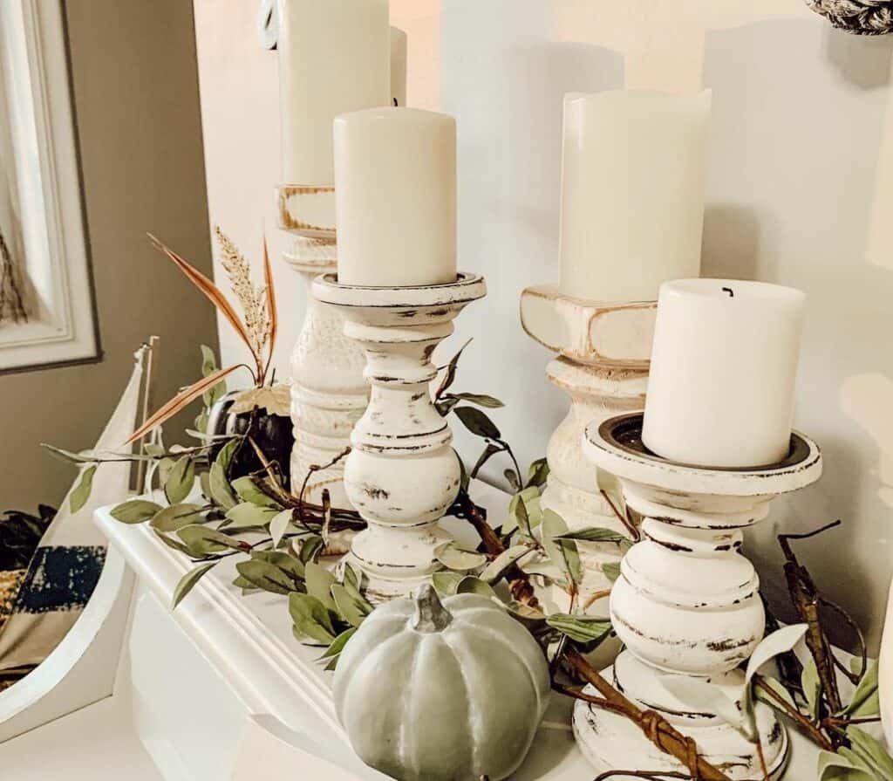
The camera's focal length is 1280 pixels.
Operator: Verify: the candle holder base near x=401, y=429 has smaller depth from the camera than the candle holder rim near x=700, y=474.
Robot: No
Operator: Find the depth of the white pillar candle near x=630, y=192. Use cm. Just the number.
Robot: 74.4
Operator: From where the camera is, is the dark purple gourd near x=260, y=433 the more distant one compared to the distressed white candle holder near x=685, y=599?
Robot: Yes
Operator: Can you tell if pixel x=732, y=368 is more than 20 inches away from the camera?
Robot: Yes
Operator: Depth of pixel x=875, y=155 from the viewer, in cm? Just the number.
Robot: 75.6
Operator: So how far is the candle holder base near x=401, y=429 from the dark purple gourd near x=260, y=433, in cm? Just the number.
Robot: 27.2
